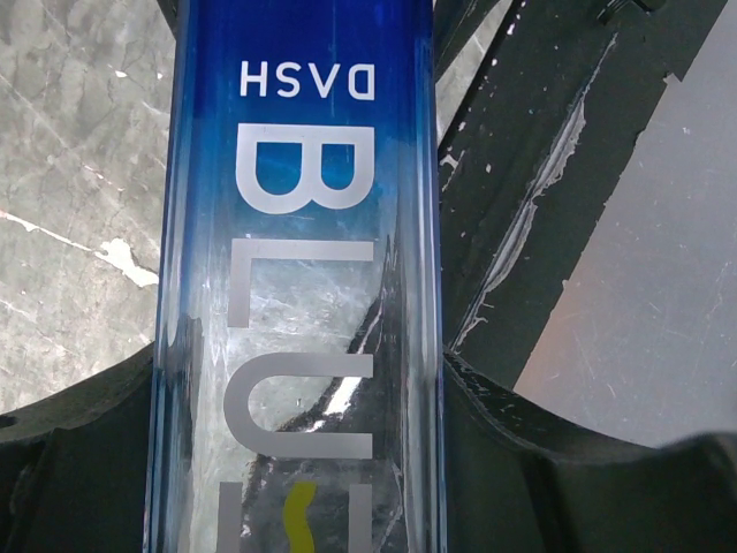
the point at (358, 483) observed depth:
9.7 centimetres.
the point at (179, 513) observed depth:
9.4 centimetres.
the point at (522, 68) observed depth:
29.6 centimetres.
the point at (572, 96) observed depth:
30.9 centimetres.
